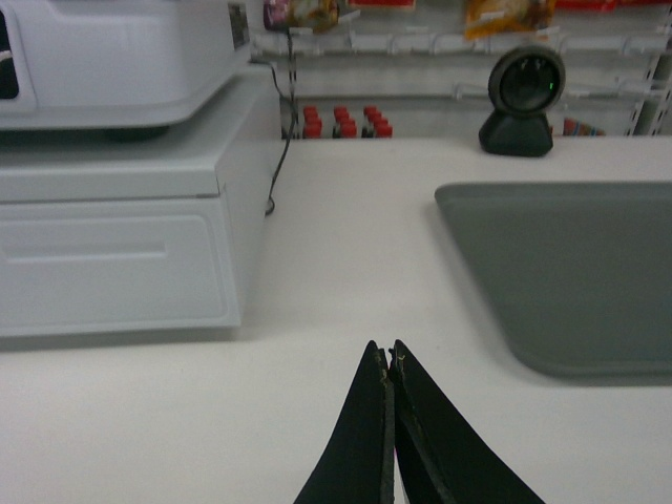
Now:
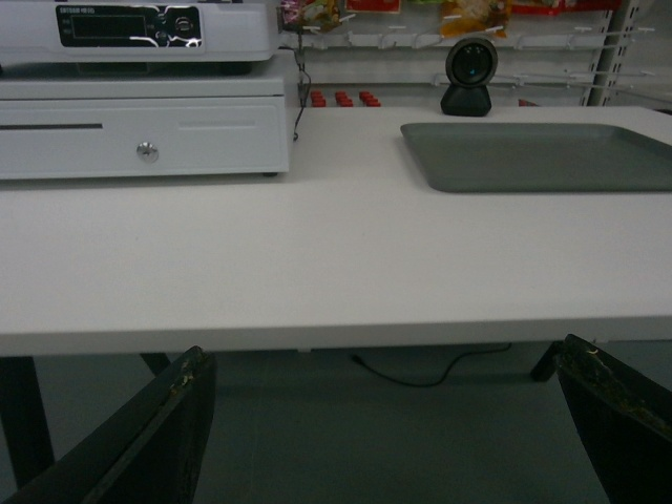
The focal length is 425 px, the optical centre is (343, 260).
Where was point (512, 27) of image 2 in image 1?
[555, 26]
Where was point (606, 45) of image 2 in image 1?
[667, 50]
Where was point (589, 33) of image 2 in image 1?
[648, 34]
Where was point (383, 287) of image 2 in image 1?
out of view
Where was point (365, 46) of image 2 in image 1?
[372, 51]
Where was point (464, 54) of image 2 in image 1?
[517, 70]
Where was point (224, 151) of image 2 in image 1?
[106, 300]
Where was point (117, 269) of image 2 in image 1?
out of view
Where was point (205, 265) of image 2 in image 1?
out of view
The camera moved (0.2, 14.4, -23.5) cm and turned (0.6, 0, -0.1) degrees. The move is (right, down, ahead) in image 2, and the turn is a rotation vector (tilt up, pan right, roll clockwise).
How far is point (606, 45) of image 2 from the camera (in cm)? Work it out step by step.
Match in image 1: (667, 50)
Lens distortion: small
With the camera's turn undone = (667, 50) rotated by (-0.6, 0, 0.1) degrees = (666, 56)
Parallax in x = 666 - 606 = 60 px
Pixels from centre = 666 - 343 = 323 px
Depth = (focal length · move right - pixels from centre · move ahead) / parallax = (425 · 0.2 - 323 · (-23.5)) / 60 = (85 - (-7590.5)) / 60 = 7675.5 / 60 = 127.9 cm
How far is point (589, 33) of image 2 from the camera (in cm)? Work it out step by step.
Match in image 1: (648, 34)
Lens distortion: small
With the camera's turn undone = (648, 34) rotated by (-0.6, 0, 0.1) degrees = (647, 40)
Parallax in x = 647 - 589 = 58 px
Pixels from centre = 647 - 343 = 304 px
Depth = (focal length · move right - pixels from centre · move ahead) / parallax = (425 · 0.2 - 304 · (-23.5)) / 58 = (85 - (-7144)) / 58 = 7229 / 58 = 124.6 cm
